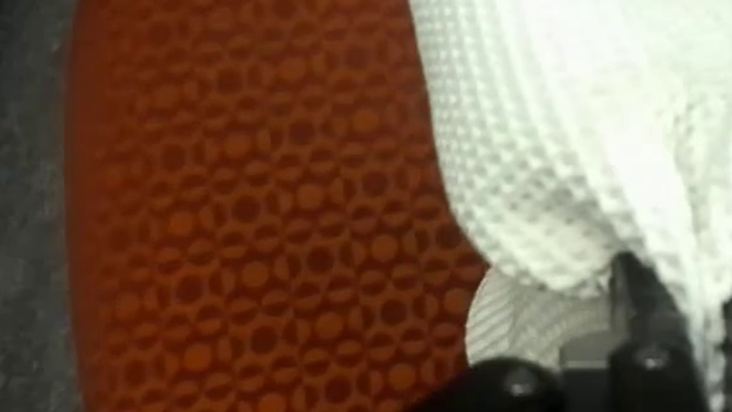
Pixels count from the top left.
### what is distance of the seat seen at (253, 210) to the camera
I need it in centimeters. Format: JSON
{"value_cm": 42.5}

### what is distance of the spot at pixel (370, 245) to the camera
I need it in centimeters. Format: JSON
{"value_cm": 41.4}

### what is distance of the spot at pixel (1, 389) to the camera
I need it in centimeters. Format: JSON
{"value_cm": 110.8}

### what is distance of the spot at pixel (193, 285) to the camera
I need it in centimeters. Format: JSON
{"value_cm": 43.0}

### what is distance of the spot at pixel (80, 225) to the camera
I need it in centimeters. Format: JSON
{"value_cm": 44.7}

### what is distance of the spot at pixel (638, 254) to the camera
I need it in centimeters. Format: JSON
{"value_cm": 15.0}

